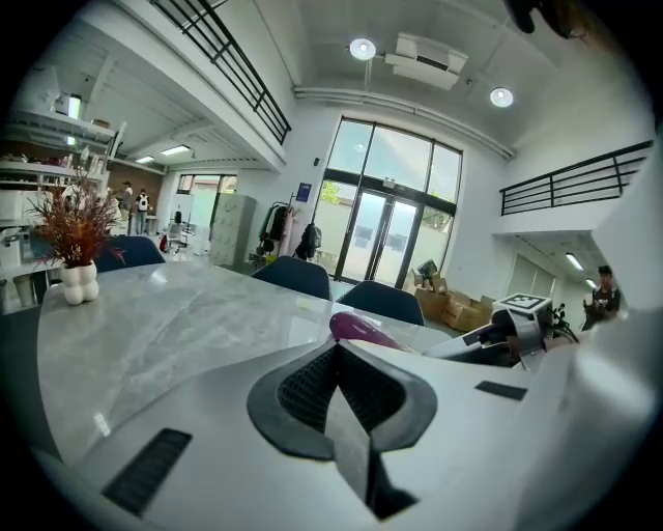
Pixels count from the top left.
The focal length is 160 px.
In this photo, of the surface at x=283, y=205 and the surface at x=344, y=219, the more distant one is the surface at x=344, y=219.
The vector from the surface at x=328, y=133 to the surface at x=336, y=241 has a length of 2.68 meters.
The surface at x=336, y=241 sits 3.63 meters from the camera.
